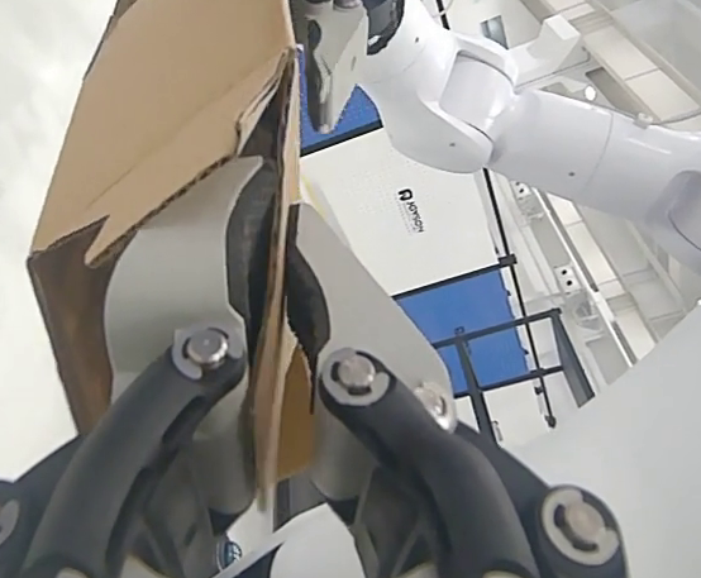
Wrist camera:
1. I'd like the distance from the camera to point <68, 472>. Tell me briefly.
72 mm, roughly.
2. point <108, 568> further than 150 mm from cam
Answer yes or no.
No.
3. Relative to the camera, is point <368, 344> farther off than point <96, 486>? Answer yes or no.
Yes.
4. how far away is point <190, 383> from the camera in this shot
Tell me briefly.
85 mm from the camera.
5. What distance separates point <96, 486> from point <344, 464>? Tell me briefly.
35 mm or so.
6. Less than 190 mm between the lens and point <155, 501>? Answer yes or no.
Yes.
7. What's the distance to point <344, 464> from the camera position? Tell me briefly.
Looks like 90 mm.
